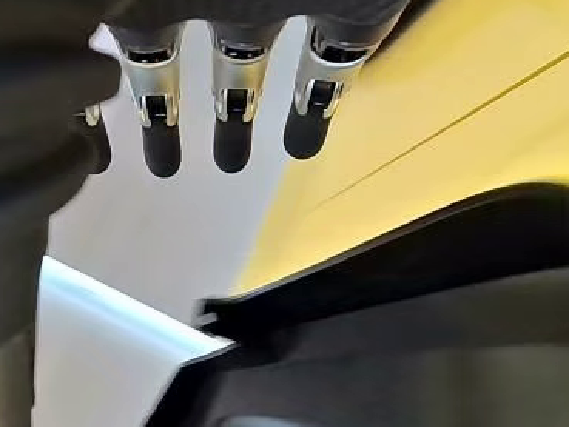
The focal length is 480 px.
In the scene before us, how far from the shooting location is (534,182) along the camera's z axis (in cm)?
13.8

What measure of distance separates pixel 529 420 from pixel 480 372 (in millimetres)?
18

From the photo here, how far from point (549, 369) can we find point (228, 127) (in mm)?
119

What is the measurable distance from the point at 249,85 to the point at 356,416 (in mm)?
113

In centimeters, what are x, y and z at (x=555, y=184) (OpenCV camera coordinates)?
(6.7, -0.7, 13.6)

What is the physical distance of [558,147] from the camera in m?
0.21

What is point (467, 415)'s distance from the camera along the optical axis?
13.4 centimetres

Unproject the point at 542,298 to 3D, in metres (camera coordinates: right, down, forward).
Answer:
(0.065, 0.022, 0.137)

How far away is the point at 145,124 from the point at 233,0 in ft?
0.31

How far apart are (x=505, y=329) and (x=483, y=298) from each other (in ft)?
0.04

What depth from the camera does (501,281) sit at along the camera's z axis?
0.15m

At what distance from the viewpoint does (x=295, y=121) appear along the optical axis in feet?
0.54

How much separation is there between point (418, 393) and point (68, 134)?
130 mm

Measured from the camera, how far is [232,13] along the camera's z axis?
8.0cm

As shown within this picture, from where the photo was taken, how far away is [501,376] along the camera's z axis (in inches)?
5.28

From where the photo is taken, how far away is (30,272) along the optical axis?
6.2 centimetres

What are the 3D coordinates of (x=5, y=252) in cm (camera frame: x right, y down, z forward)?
(-3.5, 0.5, 5.6)

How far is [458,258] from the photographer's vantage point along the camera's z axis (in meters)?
0.16
